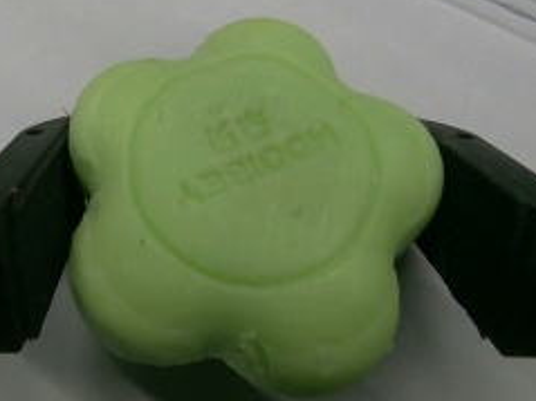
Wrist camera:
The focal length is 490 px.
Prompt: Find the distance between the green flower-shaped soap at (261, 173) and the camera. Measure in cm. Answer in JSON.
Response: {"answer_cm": 6.8}

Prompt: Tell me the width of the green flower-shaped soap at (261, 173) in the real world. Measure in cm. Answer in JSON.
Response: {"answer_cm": 5.2}

